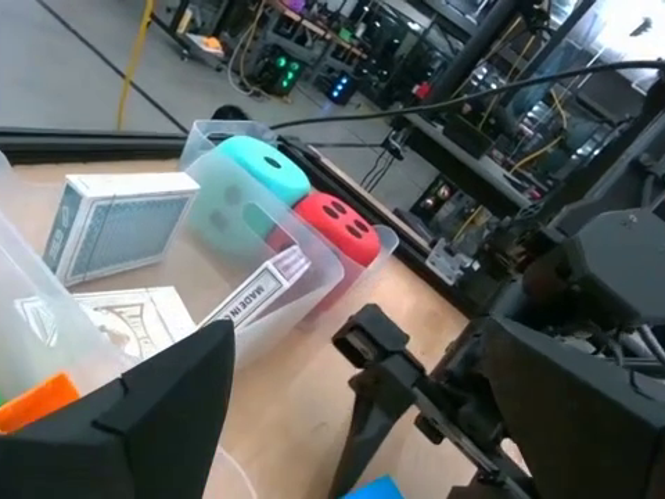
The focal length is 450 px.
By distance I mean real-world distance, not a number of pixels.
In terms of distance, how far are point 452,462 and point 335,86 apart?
498.8 cm

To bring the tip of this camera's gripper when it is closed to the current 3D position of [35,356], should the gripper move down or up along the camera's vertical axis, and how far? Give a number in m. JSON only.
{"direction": "down", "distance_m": 0.026}

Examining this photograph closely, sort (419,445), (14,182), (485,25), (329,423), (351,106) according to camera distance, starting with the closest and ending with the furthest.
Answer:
(14,182) < (329,423) < (419,445) < (485,25) < (351,106)

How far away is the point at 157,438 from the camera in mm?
66

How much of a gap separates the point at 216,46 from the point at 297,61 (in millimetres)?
749

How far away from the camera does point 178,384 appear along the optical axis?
0.072m

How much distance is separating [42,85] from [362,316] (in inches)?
99.52

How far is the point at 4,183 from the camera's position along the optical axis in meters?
0.207

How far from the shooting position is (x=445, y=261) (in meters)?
0.696

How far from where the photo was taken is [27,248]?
0.527 feet

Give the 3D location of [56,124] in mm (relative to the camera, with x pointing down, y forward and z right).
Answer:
(-562, 1955, -1238)

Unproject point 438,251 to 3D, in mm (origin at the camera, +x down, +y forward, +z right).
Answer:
(3, 716, 166)

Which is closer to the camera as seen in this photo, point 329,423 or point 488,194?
point 329,423

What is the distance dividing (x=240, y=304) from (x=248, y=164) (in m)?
0.152

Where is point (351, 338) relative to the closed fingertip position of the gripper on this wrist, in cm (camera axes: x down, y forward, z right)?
(3.4, 16.5, 0.5)

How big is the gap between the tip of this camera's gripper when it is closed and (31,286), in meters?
0.130

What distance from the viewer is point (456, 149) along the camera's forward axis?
3.355 ft

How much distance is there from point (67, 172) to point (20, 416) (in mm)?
265

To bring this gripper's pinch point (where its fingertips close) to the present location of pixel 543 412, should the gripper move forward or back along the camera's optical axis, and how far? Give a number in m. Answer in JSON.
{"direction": "back", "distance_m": 0.026}

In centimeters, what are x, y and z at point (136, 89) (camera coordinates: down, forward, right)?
(-99.5, 274.5, -122.0)

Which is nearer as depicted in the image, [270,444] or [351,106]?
[270,444]

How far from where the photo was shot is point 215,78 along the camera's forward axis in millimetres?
3991

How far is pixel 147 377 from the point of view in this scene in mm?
73

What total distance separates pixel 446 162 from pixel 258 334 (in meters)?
0.887

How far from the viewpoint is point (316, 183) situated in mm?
683

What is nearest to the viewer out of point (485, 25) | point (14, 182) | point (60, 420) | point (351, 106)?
point (60, 420)

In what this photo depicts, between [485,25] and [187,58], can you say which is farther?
[187,58]
